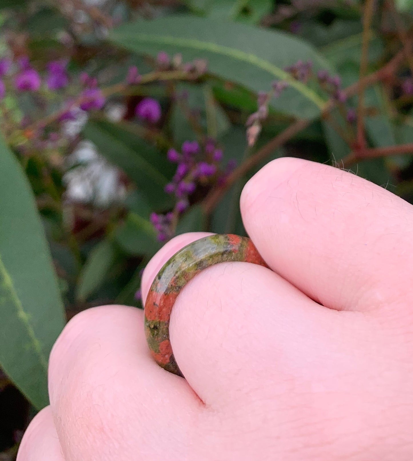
I want the one farther from the camera, the purple flower cluster at (188, 179) or the surface at (404, 375). Answer in a sentence.
Answer:
It's the purple flower cluster at (188, 179).
What's the depth of the green leaf at (231, 54) in this frame? Tell me briefly.
Answer:
About 13.8 centimeters from the camera.
In this picture, how far from the camera is the reddish brown stem at (296, 129)? Tell me briefly.
Answer:
About 15.1 centimeters from the camera.
How far back is the surface at (53, 221) relative to the surface at (77, 384), as seen by the camera? Tell me briefly.
Answer:
Just about 7.5 centimeters.
